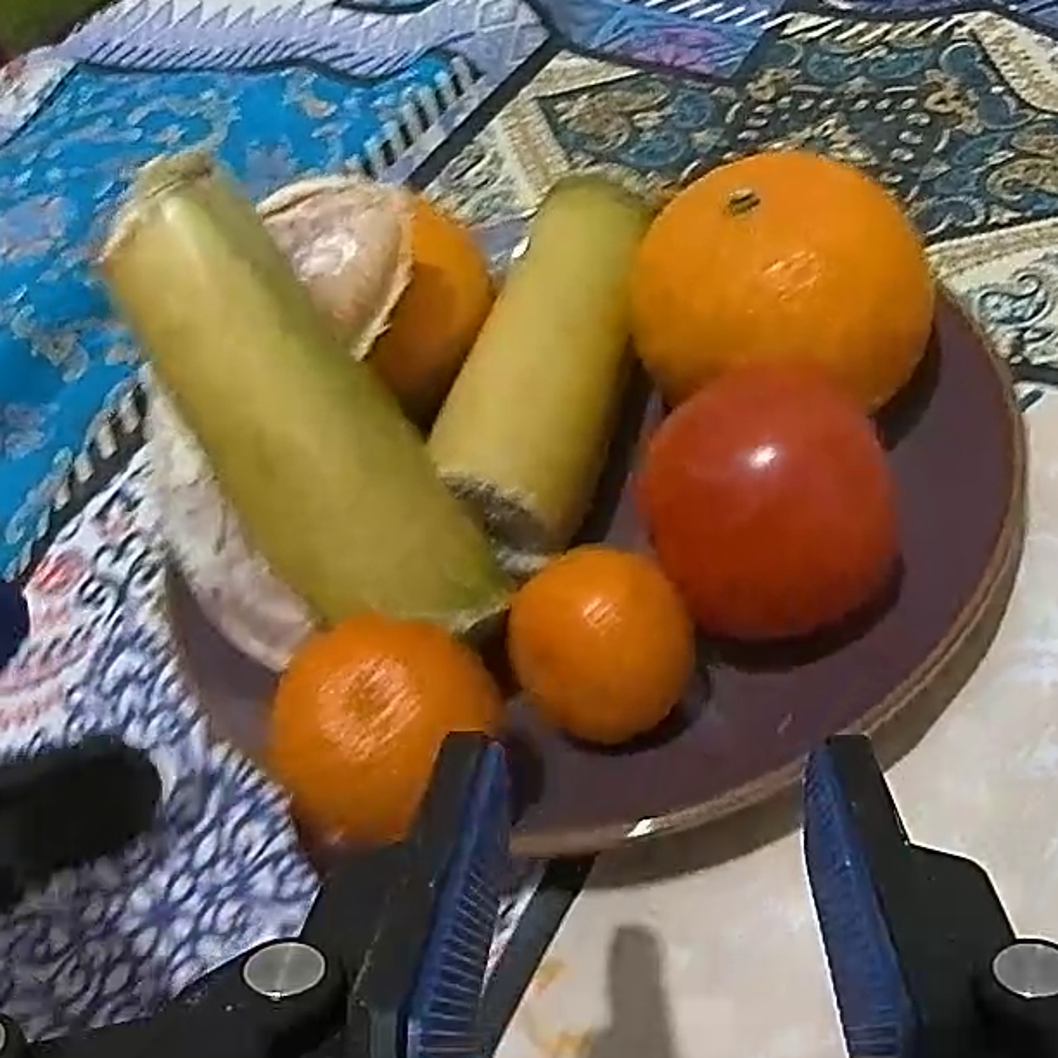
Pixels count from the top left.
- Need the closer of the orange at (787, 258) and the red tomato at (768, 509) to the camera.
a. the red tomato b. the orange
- a.
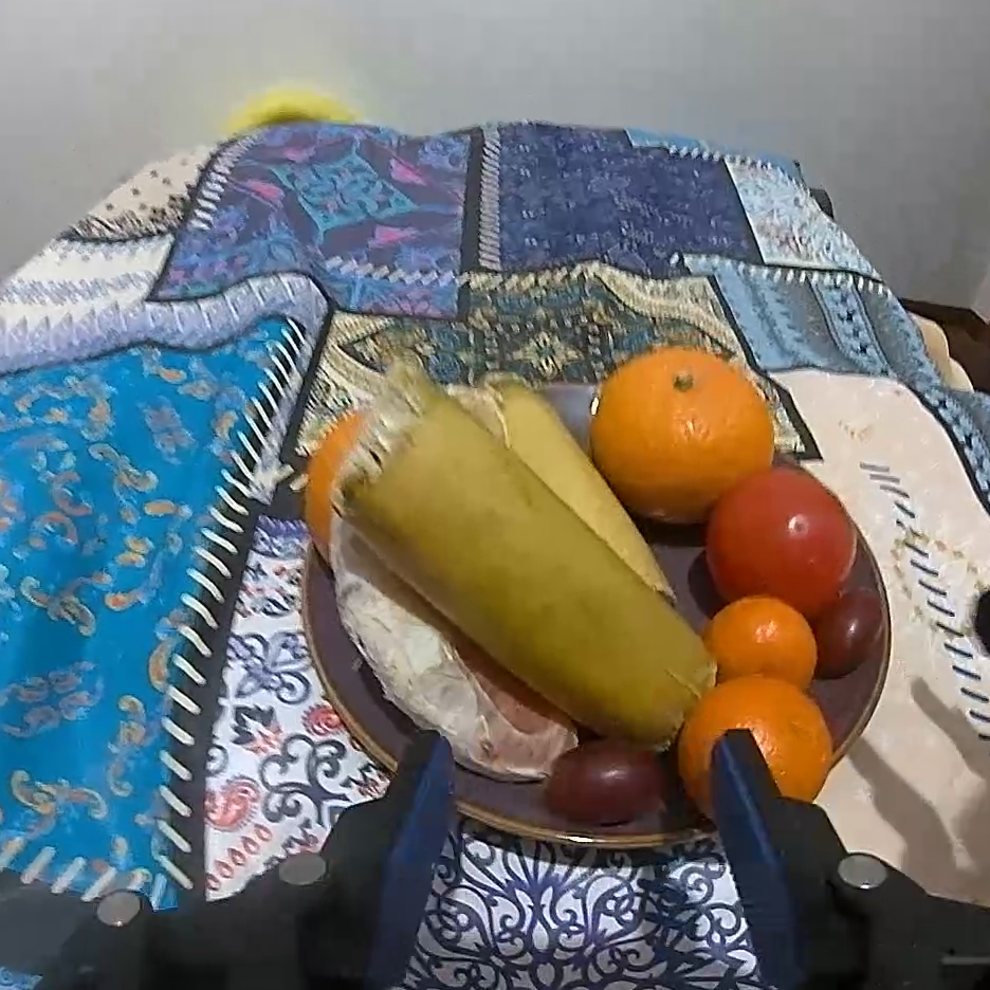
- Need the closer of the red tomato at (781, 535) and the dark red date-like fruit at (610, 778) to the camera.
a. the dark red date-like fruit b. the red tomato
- a.
